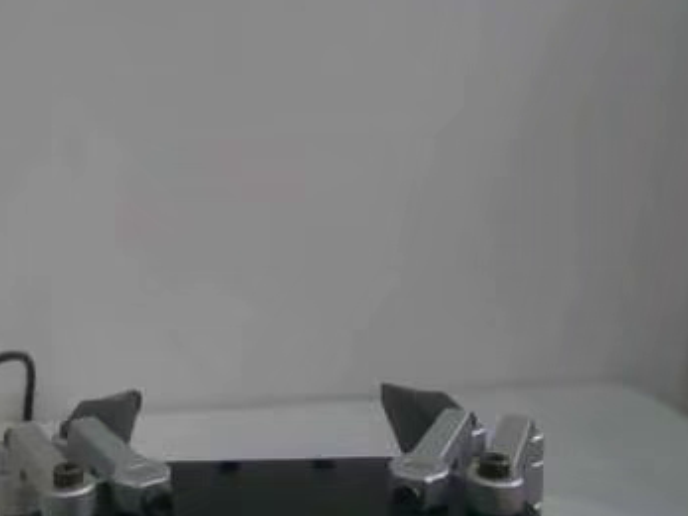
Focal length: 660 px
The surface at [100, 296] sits 51.6 cm from the camera.
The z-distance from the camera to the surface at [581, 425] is 51.4 cm.
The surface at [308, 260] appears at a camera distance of 55.5 cm.
